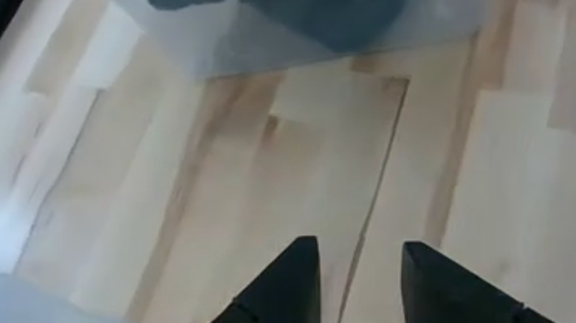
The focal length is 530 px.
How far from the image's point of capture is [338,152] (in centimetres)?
32.9

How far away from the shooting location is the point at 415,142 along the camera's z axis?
317 mm

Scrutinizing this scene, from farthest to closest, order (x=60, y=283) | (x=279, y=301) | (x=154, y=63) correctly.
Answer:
(x=154, y=63) > (x=60, y=283) > (x=279, y=301)

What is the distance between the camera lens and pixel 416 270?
0.091m

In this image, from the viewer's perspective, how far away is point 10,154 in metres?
0.409

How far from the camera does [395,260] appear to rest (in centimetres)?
29.1

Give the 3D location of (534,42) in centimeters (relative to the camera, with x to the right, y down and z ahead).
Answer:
(15.5, -7.5, 32.1)

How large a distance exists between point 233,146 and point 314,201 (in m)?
0.071

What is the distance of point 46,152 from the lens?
40.0cm

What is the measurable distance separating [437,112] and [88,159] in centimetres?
24.7

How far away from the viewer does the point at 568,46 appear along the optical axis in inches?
12.34

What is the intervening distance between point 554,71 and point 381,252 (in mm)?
153

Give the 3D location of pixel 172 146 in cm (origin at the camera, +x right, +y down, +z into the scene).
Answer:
(-7.9, -1.0, 36.9)

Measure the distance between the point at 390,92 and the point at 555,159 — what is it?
107mm

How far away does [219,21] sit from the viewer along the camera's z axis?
0.320 metres

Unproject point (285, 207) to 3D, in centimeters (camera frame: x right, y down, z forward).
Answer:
(-0.1, 2.9, 32.4)

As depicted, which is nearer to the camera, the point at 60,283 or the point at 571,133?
the point at 571,133

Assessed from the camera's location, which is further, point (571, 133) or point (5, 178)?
point (5, 178)

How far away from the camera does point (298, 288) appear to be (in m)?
0.081

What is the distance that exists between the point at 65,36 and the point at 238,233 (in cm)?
24.5

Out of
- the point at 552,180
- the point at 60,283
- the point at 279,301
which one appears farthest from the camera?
the point at 60,283

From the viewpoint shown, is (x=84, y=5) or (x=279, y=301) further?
(x=84, y=5)

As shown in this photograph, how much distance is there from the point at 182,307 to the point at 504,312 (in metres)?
0.272
